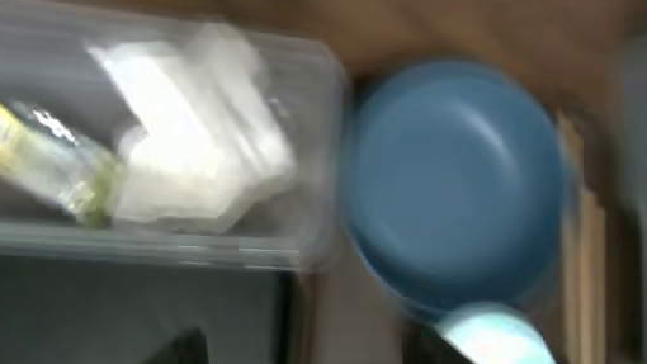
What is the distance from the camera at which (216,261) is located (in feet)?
1.078

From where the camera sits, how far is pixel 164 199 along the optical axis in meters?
0.301

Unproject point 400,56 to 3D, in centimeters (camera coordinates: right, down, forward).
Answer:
(6.9, -11.5, 38.7)

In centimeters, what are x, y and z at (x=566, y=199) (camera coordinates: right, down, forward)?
(20.2, 1.5, 35.1)

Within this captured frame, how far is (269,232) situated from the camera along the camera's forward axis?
33.3 centimetres

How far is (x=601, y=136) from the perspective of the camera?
42.2cm

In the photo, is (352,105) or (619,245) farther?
(619,245)

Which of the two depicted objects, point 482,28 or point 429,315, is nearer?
point 429,315

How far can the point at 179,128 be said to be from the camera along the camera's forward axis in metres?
0.289

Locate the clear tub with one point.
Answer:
(312, 123)

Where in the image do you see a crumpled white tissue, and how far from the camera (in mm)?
(198,132), 287 mm

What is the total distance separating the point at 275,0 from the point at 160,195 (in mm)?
198

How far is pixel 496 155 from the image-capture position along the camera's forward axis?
386 millimetres

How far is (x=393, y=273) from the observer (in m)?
0.336

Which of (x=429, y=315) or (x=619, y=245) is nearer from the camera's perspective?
(x=429, y=315)

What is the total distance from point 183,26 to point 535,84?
334 millimetres

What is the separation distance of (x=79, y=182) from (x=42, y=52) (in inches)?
4.14

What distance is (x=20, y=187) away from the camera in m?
0.293

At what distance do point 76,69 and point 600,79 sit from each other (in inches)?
19.25
